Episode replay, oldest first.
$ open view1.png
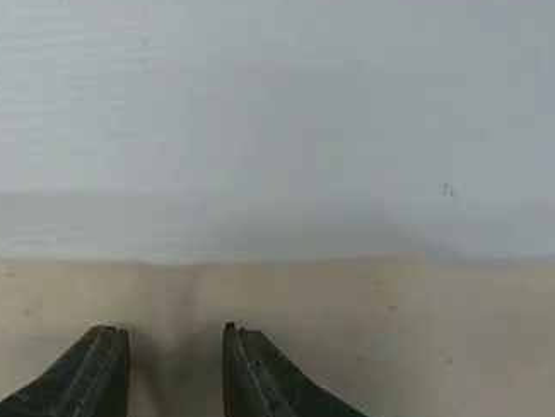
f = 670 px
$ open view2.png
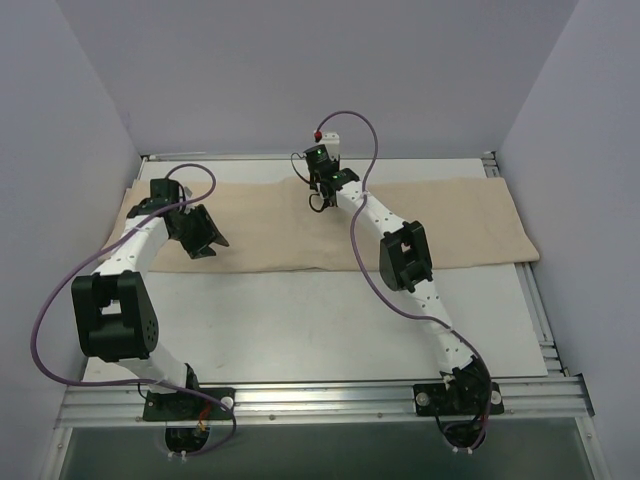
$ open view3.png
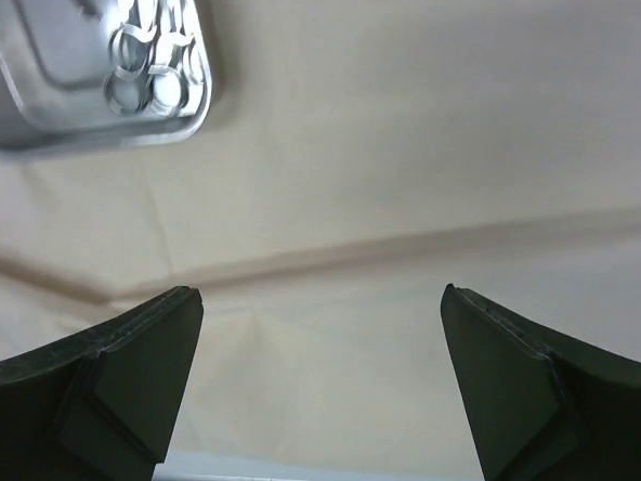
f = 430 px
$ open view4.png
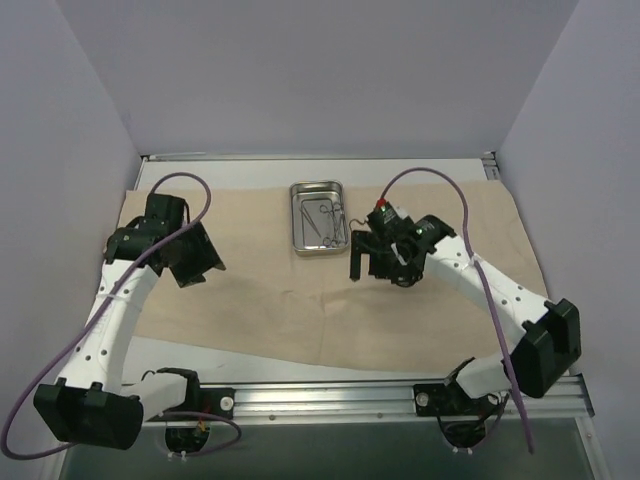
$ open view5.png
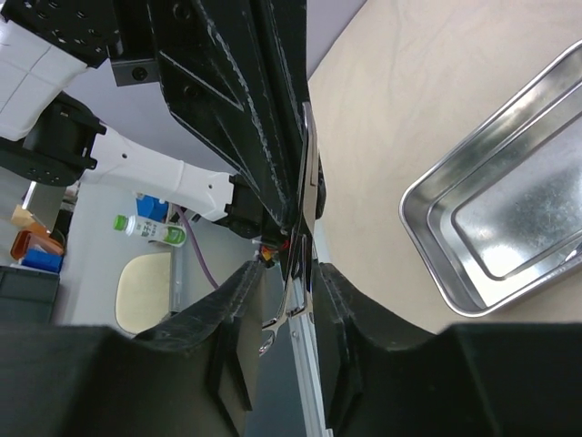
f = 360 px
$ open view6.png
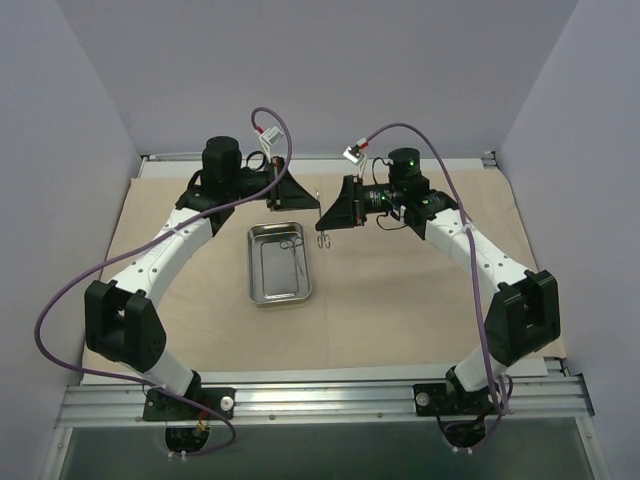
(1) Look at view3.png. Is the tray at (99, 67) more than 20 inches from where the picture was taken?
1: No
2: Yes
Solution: 1: No
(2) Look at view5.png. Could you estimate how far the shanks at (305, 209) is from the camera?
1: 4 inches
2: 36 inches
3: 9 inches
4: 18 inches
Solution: 1: 4 inches
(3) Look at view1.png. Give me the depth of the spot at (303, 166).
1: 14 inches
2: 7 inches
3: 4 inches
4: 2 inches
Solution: 2: 7 inches
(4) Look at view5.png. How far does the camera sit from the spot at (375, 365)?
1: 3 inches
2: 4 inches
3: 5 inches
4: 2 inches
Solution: 4: 2 inches
